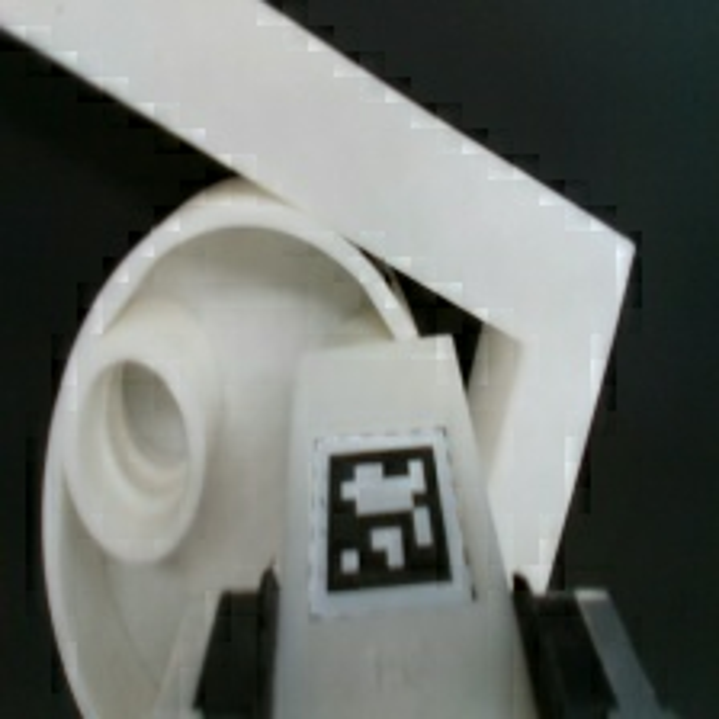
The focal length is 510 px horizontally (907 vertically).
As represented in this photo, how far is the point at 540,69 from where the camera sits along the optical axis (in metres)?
0.137

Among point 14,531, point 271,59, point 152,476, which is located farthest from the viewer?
point 14,531

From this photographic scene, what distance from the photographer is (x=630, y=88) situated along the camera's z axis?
0.138 m

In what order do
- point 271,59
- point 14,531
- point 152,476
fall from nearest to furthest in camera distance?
point 271,59
point 152,476
point 14,531

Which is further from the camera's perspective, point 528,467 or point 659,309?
point 659,309

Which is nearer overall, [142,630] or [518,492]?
[518,492]

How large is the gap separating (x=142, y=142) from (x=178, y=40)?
38mm

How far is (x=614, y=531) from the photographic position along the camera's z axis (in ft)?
0.525

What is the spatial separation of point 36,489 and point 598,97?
6.79 inches

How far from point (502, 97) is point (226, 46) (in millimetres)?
73

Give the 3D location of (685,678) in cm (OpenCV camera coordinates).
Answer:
(10.8, 6.1, 17.0)

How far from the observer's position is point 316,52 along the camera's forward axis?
10.6 cm

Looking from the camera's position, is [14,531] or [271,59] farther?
[14,531]

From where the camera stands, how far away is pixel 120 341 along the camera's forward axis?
116 millimetres

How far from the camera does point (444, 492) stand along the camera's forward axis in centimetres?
7.9

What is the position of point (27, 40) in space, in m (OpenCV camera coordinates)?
(-0.070, -0.036, 0.104)

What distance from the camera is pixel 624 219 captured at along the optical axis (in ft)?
0.473

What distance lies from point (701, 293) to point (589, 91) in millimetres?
49

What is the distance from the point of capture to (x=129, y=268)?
11.1 cm

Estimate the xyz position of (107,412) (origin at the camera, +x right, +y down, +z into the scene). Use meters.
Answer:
(-0.064, 0.008, 0.126)

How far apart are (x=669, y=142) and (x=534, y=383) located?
0.062 meters

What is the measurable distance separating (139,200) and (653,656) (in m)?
0.178

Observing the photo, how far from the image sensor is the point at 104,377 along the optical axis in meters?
0.124
